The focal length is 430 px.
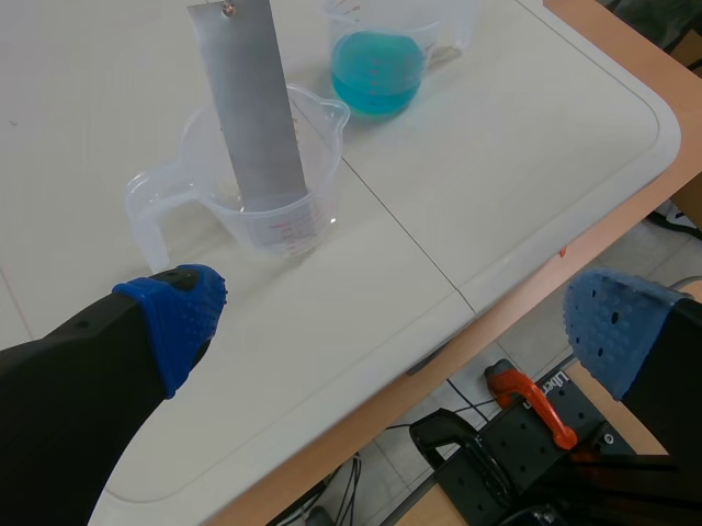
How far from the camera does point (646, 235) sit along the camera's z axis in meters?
1.31

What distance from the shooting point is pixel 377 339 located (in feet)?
0.95

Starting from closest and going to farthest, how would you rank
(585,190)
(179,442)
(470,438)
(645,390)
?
(645,390), (179,442), (585,190), (470,438)

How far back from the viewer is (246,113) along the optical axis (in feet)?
0.64

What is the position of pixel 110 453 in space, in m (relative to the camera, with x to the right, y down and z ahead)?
(-0.045, 0.033, 0.078)

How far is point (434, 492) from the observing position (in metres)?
0.44

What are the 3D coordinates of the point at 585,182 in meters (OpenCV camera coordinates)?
(0.184, -0.071, 0.342)

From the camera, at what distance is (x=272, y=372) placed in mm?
279

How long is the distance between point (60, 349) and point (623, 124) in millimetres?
431

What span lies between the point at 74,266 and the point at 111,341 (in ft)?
0.90

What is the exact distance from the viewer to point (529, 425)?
46.3 centimetres

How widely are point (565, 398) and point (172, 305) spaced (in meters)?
0.49

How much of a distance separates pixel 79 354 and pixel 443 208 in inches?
11.39

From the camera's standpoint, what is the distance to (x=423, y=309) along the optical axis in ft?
0.98

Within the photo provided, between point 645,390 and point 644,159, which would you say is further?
point 644,159

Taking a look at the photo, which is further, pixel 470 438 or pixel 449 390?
pixel 449 390

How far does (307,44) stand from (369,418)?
0.39 meters

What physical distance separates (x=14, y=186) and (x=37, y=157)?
1.17 inches

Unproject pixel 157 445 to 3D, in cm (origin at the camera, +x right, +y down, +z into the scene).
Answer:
(-11.9, 10.6, 25.9)

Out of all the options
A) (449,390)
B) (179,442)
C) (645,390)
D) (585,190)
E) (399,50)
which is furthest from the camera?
(449,390)

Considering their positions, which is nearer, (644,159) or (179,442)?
(179,442)

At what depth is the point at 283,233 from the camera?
0.27m

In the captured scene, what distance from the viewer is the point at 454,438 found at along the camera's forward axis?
470mm
